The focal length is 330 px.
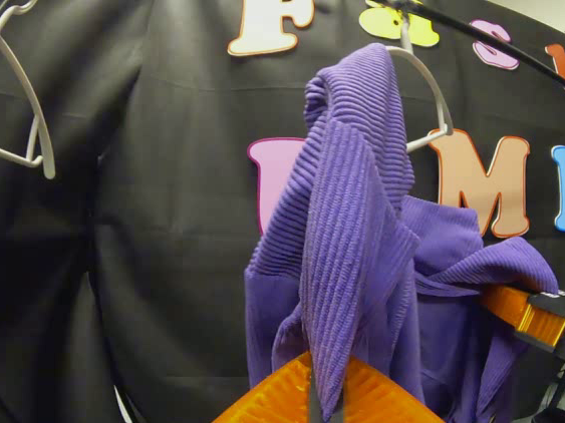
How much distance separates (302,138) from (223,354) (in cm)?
52.7

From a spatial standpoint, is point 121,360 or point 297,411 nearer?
point 297,411

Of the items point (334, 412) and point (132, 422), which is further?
point (132, 422)

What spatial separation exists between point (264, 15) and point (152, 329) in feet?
2.79

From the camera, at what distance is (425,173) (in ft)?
2.03

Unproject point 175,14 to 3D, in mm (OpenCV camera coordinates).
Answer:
(-304, -576, 658)

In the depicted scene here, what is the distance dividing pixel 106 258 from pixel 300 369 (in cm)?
59.1

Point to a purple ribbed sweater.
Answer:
(367,242)

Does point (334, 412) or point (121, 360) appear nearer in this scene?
point (334, 412)

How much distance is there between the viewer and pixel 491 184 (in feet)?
2.02

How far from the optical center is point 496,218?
2.041ft

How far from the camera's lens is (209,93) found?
2.092 feet

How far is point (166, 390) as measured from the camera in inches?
22.59

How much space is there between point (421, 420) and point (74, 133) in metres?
0.64

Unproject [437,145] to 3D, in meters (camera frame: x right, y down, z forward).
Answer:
(0.321, -0.158, 0.603)

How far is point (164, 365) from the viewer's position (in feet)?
1.90

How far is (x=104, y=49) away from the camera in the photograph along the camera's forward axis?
52.4 centimetres

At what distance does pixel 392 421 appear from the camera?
7.8 cm
